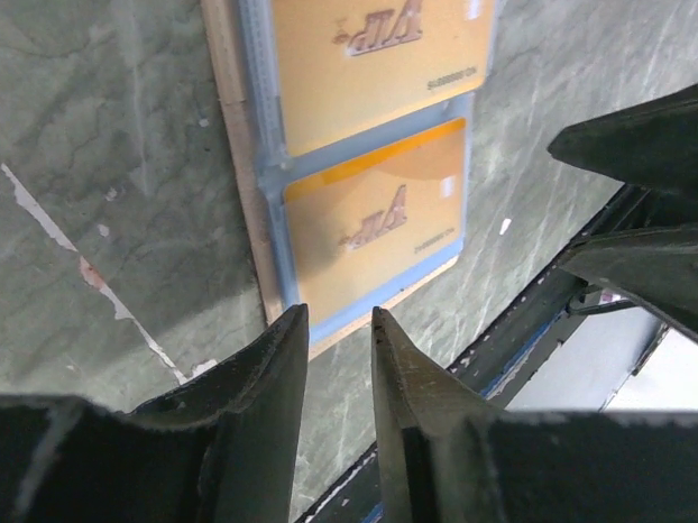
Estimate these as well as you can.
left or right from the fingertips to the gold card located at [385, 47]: Right
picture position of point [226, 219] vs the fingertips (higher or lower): Higher
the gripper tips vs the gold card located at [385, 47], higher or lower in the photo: Lower
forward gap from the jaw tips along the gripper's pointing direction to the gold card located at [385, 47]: 5 cm
